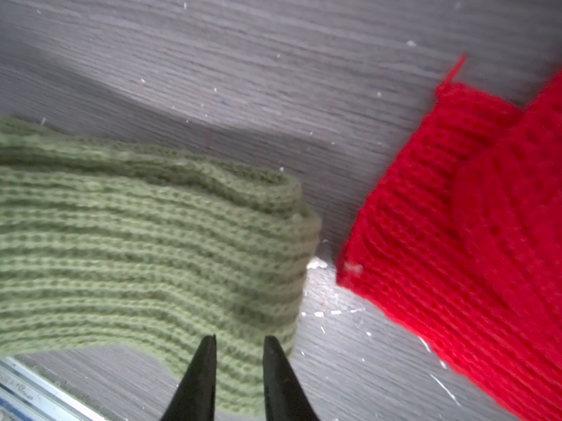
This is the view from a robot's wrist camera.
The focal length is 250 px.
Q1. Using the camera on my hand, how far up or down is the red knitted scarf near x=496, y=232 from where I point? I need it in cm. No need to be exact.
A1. 5 up

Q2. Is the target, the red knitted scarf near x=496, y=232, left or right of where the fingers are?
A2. right

